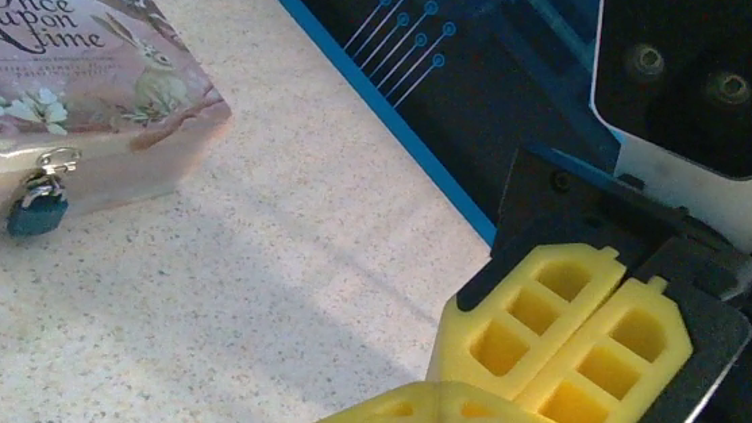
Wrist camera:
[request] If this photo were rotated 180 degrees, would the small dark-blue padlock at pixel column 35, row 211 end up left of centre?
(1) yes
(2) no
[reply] (2) no
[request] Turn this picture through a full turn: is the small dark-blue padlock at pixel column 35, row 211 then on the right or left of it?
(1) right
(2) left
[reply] (2) left
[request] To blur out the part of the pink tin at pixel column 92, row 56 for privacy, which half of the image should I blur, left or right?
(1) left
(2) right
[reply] (1) left
